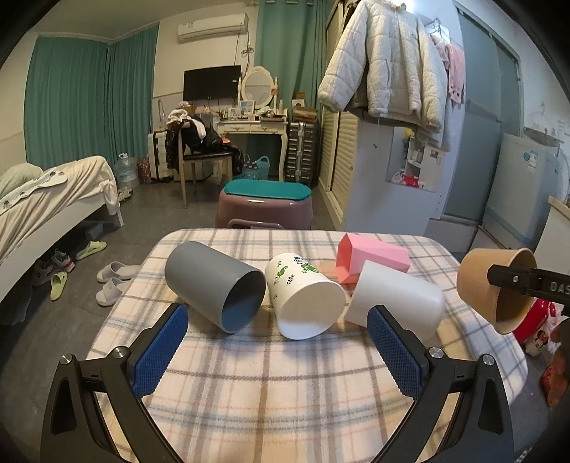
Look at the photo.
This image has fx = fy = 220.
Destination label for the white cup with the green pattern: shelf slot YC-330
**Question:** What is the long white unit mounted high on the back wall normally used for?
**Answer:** cooling the room

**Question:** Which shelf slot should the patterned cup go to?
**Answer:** YC-330

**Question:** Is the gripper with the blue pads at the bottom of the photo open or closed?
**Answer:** open

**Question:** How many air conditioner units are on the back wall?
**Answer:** There is one air conditioner unit on the back wall.

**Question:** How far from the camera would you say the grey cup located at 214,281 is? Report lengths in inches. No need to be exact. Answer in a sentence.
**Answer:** It's 8 inches away.

